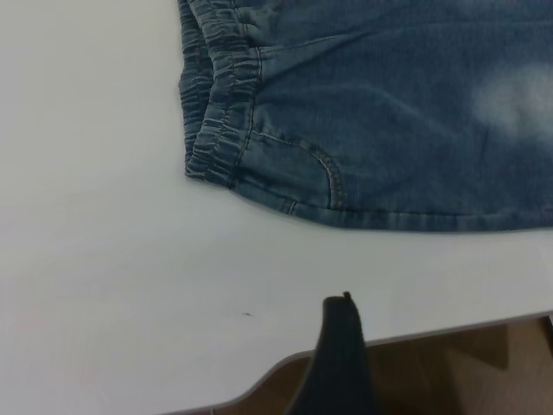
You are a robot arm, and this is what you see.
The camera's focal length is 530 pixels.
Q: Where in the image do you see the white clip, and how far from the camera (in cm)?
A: I can't find the white clip in this picture.
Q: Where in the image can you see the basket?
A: I can't find the basket in this picture.
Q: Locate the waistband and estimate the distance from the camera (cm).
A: <219, 112>, 45.3 centimeters
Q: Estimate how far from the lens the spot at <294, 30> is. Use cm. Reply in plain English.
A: 47.8 centimeters, roughly.
